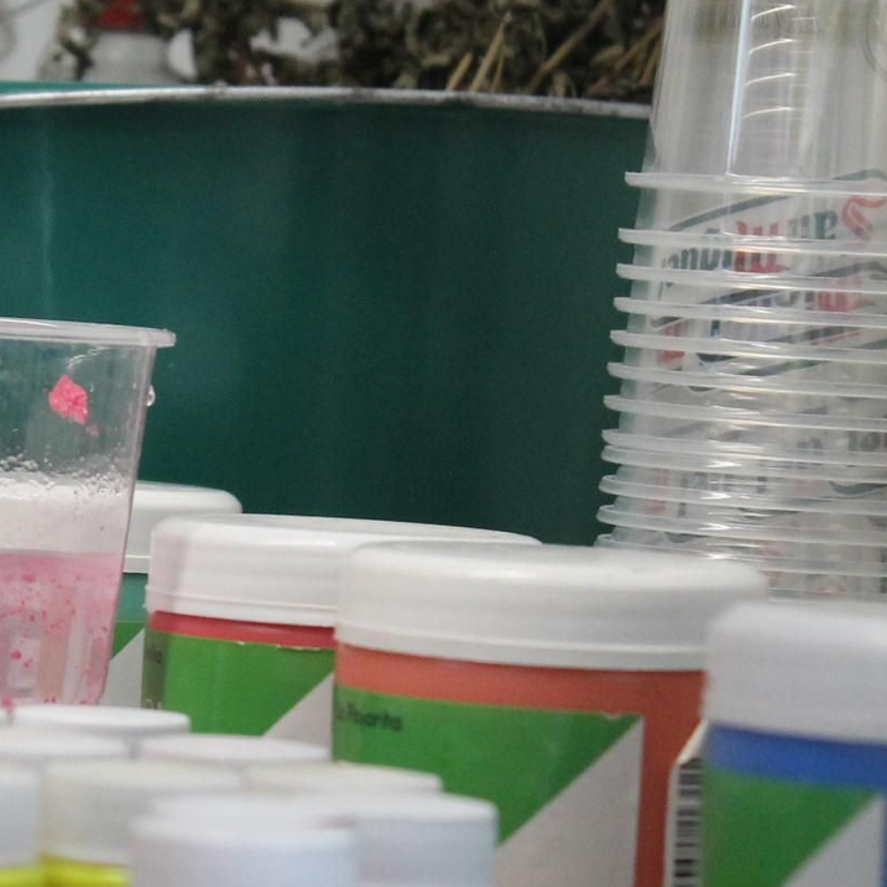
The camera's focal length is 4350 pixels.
Question: Compute the depth of the paint jar at x=556, y=766 in camera coordinates. Tell me briefly.
Answer: Roughly 75.3 cm.

Question: What size is the white jar lid at x=538, y=603 along its longest edge? Tell me briefly.
Answer: Approximately 7.2 cm.

